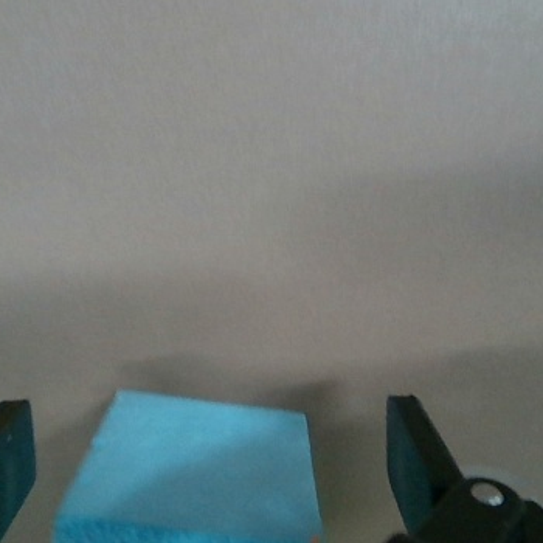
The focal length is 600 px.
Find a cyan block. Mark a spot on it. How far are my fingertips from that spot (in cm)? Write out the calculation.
Where the fingertips would meet: at (212, 407), depth: about 16.4 cm
Cyan block: at (183, 477), depth: about 15.2 cm
Ahead = object depth - fingertip depth = 15.2 - 16.4 = -1.2 cm
Right of the fingertips: about -0.7 cm
Down from the fingertips: about 1.4 cm
Straight-line distance = sqrt(ahead^2 + right^2 + down^2) = sqrt((-1.2)^2 + (-0.7)^2 + 1.4^2) = 2.0 cm
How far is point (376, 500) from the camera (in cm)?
19.1
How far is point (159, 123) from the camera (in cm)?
18.0
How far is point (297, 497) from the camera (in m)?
0.148
